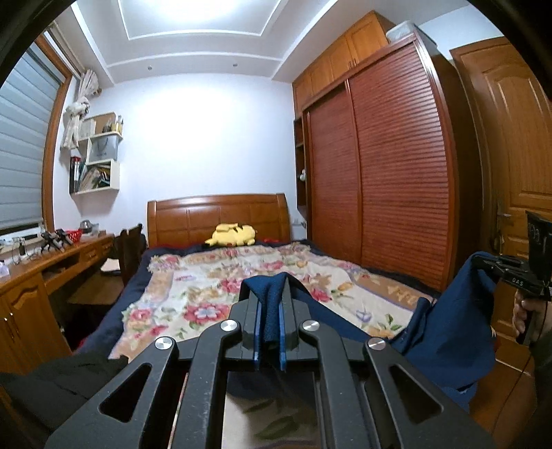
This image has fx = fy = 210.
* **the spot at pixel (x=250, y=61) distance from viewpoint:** 1.79 m.
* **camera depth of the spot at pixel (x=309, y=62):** 1.81 m.
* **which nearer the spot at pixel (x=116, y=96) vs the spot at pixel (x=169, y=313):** The spot at pixel (x=169, y=313).
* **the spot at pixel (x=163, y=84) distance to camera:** 1.69 m.
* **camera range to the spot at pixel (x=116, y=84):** 1.47 m.
